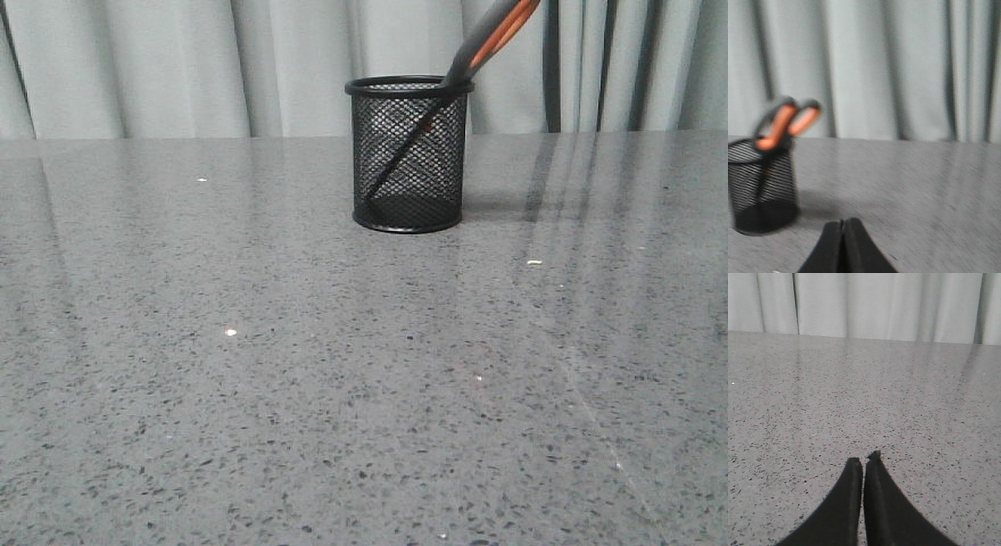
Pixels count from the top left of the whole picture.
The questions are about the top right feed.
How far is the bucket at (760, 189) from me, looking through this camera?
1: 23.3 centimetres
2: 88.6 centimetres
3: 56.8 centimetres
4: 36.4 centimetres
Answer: 4
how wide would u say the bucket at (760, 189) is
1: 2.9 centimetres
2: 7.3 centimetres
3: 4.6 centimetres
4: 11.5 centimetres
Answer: 2
